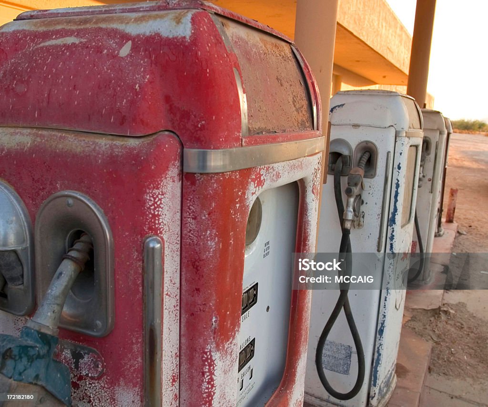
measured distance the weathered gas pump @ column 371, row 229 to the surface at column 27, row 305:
6 feet
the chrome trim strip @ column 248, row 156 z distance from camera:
7 feet
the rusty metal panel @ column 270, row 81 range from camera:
7 feet
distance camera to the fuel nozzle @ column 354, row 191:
11 feet
